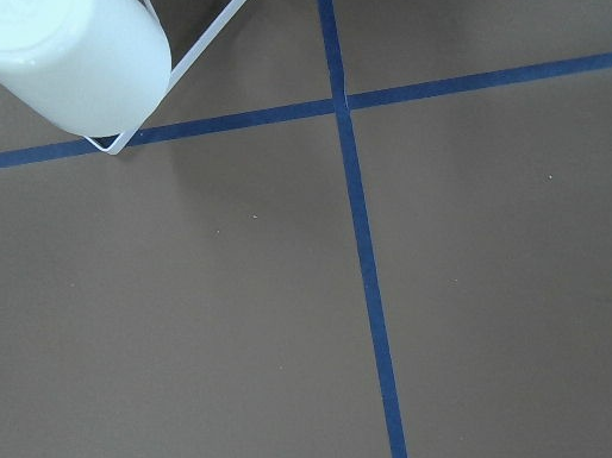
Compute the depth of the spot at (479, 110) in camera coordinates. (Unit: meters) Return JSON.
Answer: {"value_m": 0.361}
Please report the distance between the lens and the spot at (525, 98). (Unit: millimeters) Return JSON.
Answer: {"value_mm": 361}
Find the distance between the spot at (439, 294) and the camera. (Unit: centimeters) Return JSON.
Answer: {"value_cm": 35.8}
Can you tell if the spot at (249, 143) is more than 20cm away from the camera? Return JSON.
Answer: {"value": true}
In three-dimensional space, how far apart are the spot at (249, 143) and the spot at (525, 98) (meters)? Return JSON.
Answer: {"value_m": 0.182}
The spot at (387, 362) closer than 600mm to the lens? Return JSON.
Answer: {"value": true}
